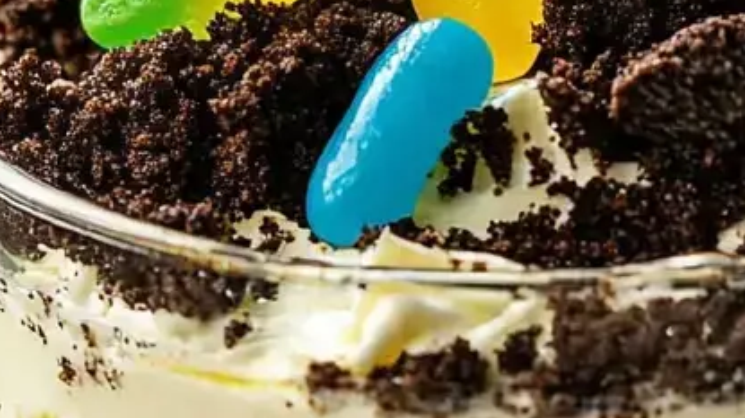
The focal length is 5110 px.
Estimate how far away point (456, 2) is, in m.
0.434
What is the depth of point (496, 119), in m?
0.424
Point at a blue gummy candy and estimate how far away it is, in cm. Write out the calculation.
Pixel: (395, 128)
Edge pixels: (322, 239), (469, 26)
Span in pixels = √((469 − 322)² + (239 − 26)²) = 259 px
True span ≈ 2.1 cm
Depth = focal length × true span / span in pixels = 5110 × 2.1 / 259 = 41.4 cm
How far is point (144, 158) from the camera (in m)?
0.423
